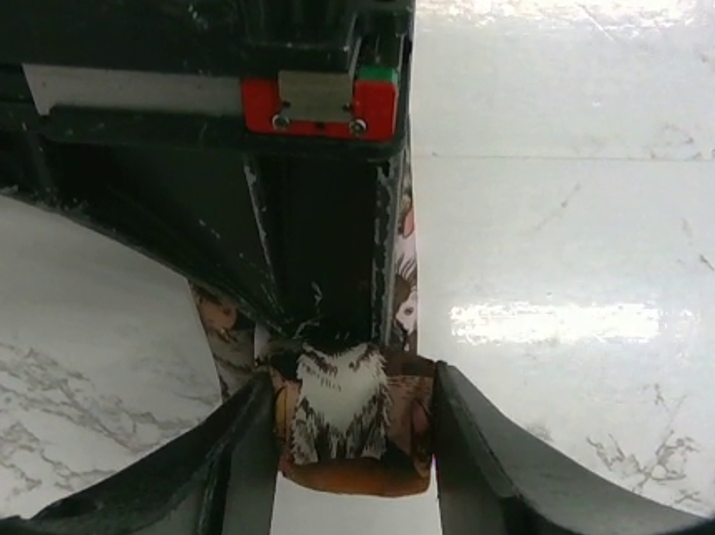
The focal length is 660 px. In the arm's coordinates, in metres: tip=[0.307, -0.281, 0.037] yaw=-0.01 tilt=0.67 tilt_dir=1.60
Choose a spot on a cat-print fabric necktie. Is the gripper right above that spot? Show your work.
Cat-print fabric necktie: pixel (350, 402)
Spot straight below the gripper: (354, 383)
Gap right in the picture: about 0.000 m
Gap up in the picture: about 0.000 m
Picture right, in the arm's axes = (cos(yaw), sin(yaw)) = (cos(-0.01), sin(-0.01)) = (1.000, -0.010)
Picture up, in the arm's axes = (-sin(yaw), cos(yaw)) = (0.010, 1.000)
Move = gap right * picture right + gap up * picture up = 0.000 * (1.000, -0.010) + 0.000 * (0.010, 1.000) = (0.000, 0.000) m
Goal = tip + move = (0.307, -0.281) + (0.000, 0.000) = (0.307, -0.281) m
Length of the move = sqrt(0.000^2 + 0.000^2) = 0.000 m
Lined up (within 0.02 m)? 0.000 < 0.02, so yes
